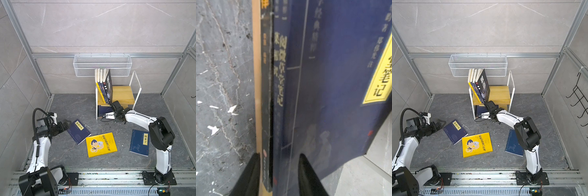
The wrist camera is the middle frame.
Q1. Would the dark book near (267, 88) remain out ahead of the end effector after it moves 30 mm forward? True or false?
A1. False.

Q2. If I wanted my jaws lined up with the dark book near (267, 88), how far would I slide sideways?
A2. Left: 7 mm.

